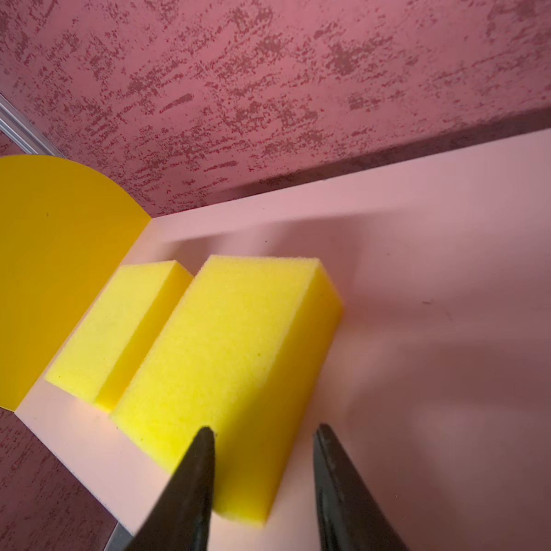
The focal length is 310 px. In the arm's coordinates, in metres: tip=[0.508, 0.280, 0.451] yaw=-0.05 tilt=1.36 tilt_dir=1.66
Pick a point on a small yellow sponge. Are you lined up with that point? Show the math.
Small yellow sponge: pixel (229, 370)
Going straight down, the gripper lands at: (268, 453)
Gap right in the picture ≈ -0.010 m
Gap up in the picture ≈ 0.026 m
Picture right, in the arm's axes = (cos(yaw), sin(yaw)) = (cos(-0.05), sin(-0.05)) = (0.999, -0.050)
Picture up, in the arm's axes = (-sin(yaw), cos(yaw)) = (0.050, 0.999)
Move = gap right · picture right + gap up · picture up = -0.010 · (0.999, -0.050) + 0.026 · (0.050, 0.999) = (-0.009, 0.026) m
Target = tip + move = (0.508, 0.280) + (-0.009, 0.026) = (0.499, 0.306) m
Distance to move = √((-0.009)² + 0.026²) = 0.028 m
Lined up (within 0.02 m)? 0.028 ≥ 0.02, so no
